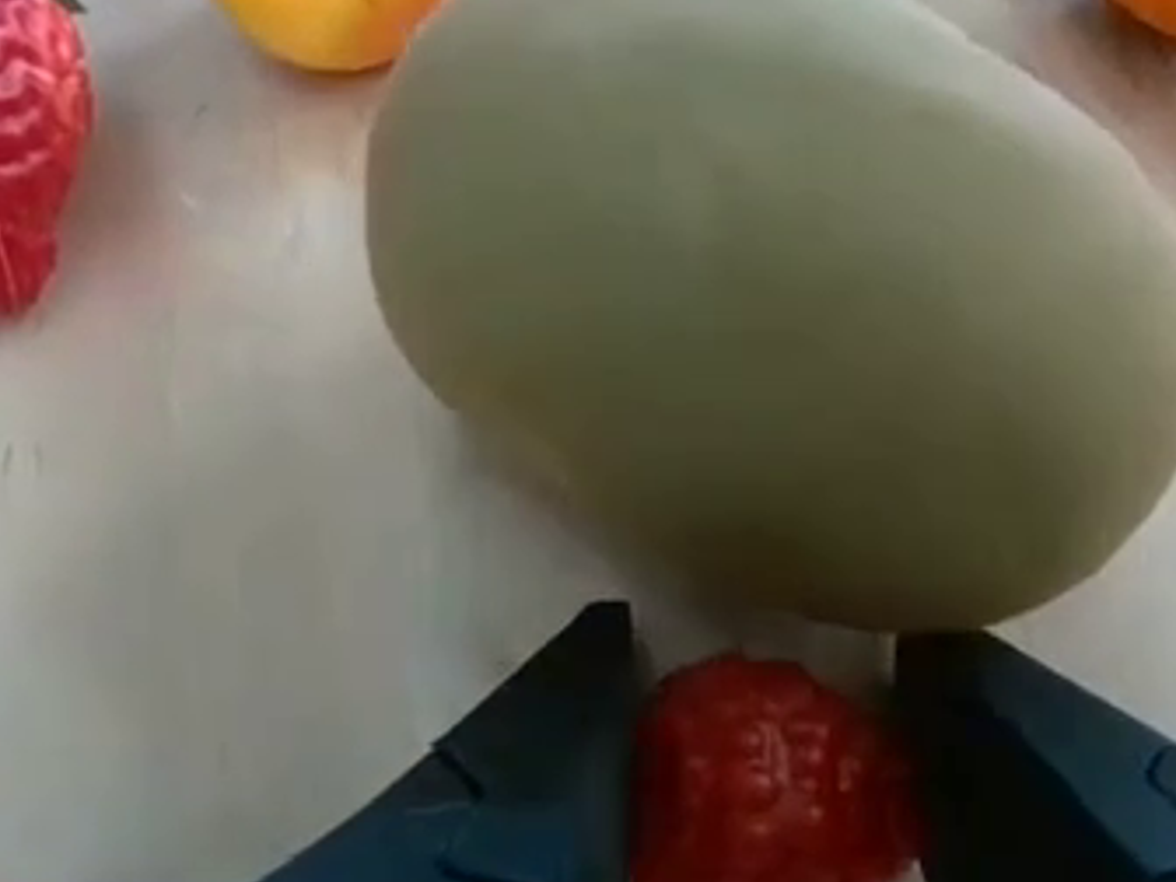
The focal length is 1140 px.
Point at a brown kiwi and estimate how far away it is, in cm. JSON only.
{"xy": [785, 264], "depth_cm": 7.3}
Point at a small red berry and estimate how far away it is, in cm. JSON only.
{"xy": [768, 789], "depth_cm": 8.7}
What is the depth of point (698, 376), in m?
0.076
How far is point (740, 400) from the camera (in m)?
0.076
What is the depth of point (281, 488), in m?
0.107
